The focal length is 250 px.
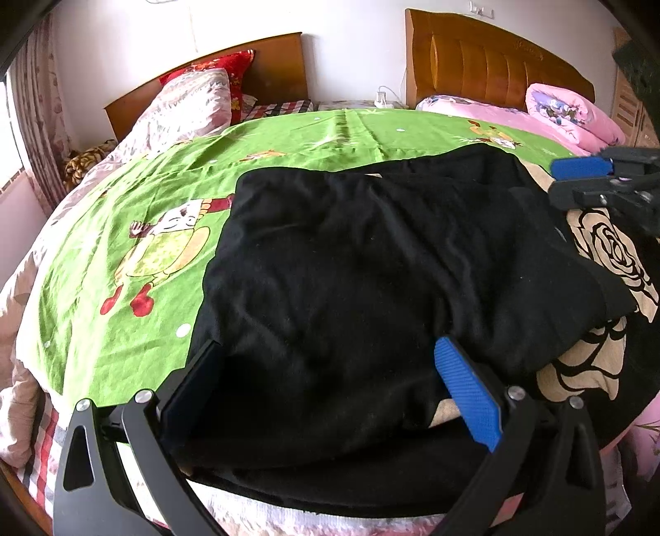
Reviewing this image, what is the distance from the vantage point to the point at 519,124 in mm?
776

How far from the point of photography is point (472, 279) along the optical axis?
11.8 cm

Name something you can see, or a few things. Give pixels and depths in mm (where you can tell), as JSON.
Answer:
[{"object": "green cartoon sheet", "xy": [144, 231], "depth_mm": 206}, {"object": "pink folded quilt", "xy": [578, 111]}, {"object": "beige rose-print blanket", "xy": [611, 252]}]

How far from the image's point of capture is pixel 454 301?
11.5 centimetres

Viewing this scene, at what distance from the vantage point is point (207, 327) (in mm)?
111

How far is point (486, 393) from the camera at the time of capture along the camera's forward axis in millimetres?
62

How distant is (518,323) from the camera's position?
0.10m

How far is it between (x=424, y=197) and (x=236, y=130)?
371 millimetres

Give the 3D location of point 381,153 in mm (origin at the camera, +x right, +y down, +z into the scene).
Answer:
(58, -129, 254)

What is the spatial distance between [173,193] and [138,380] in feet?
0.71

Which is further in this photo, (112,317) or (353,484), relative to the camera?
(112,317)

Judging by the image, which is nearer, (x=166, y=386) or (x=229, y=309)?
(x=166, y=386)

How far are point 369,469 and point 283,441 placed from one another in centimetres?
3.3

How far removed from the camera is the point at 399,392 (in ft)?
0.29

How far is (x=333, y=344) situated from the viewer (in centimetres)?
10.3

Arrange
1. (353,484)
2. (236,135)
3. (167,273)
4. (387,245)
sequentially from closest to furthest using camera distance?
1. (353,484)
2. (387,245)
3. (167,273)
4. (236,135)

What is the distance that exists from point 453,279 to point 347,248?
0.06m

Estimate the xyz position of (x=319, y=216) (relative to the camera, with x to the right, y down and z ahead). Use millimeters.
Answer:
(-5, -32, 148)
